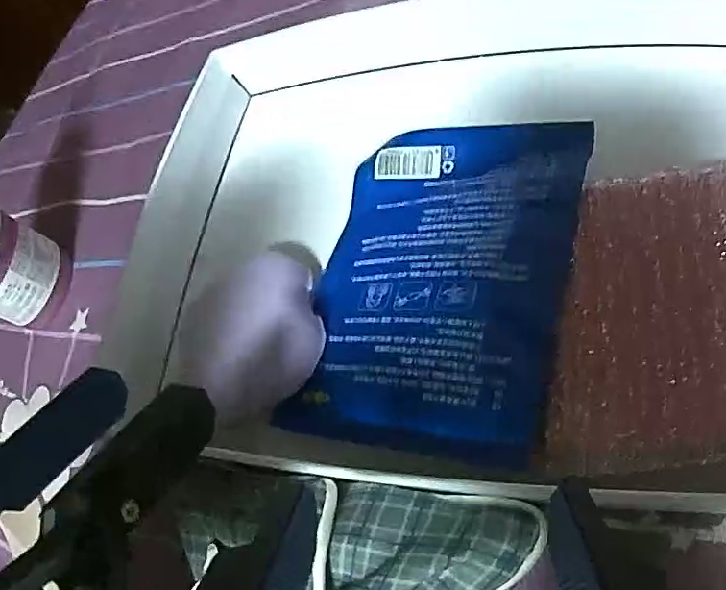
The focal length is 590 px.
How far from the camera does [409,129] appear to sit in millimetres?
254

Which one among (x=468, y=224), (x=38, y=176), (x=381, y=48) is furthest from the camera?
(x=38, y=176)

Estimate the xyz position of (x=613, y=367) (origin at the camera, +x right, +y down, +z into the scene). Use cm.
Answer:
(7.0, 2.0, 15.5)

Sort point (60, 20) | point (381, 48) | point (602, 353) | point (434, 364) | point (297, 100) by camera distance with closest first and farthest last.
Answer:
1. point (602, 353)
2. point (434, 364)
3. point (381, 48)
4. point (297, 100)
5. point (60, 20)

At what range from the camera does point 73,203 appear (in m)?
0.364

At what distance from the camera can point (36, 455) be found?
15.2 centimetres

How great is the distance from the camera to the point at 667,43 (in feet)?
0.706

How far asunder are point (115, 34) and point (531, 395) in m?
0.469

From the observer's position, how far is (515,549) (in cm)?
13.3

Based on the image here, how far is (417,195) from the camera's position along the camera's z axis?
0.756 ft

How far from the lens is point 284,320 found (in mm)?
214

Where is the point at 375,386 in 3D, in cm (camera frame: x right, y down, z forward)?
(0.4, 3.0, 19.2)

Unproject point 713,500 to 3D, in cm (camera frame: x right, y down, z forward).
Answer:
(8.4, 4.8, 11.7)

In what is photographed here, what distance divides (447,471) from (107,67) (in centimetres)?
42.4

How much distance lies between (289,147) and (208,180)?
44mm

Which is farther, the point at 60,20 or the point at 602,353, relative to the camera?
the point at 60,20

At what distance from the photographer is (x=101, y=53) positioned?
446 mm

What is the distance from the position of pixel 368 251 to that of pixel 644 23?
15.2cm

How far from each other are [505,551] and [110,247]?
279mm

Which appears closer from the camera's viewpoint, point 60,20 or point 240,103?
point 240,103

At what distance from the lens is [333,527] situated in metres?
0.153

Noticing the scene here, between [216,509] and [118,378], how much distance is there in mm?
53

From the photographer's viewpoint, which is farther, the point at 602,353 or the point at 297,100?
the point at 297,100
